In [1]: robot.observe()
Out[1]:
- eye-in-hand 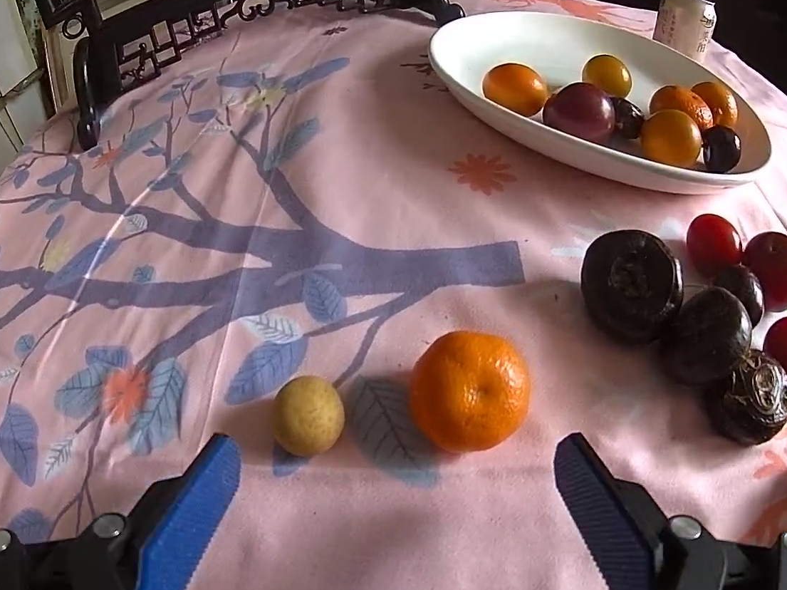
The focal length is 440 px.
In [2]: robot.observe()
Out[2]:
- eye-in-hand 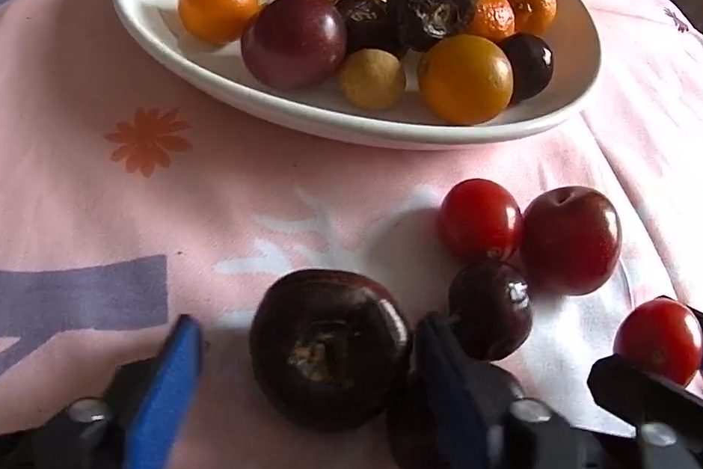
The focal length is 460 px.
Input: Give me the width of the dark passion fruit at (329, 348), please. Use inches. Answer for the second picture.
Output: approx. 1.6 inches
